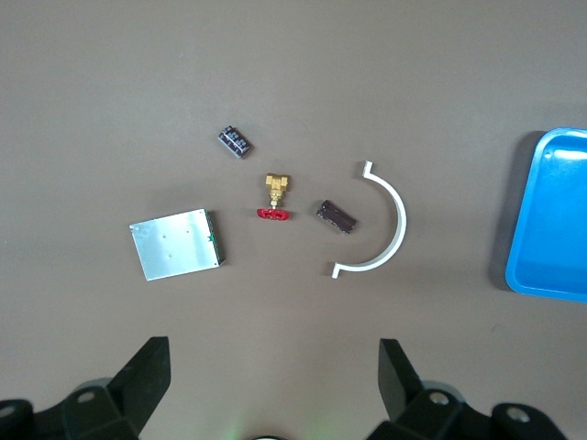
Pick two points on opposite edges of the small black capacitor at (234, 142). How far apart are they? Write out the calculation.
Actual size ≈ 5.0 cm
Opposite edges: (222, 130), (245, 152)
Size in the image = sqrt((245 - 222)^2 + (152 - 130)^2) = 32 px
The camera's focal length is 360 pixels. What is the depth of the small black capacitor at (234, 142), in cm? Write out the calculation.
Distance from the camera = focal length * actual size / size in the image = 360 * 5.0 / 32 = 56.2 cm
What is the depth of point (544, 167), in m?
0.561
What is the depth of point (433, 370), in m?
0.634
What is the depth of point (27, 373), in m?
0.678
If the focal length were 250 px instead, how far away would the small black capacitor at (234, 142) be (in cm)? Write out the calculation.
Distance from the camera = focal length * actual size / size in the image = 250 * 5.0 / 32 = 39.1 cm
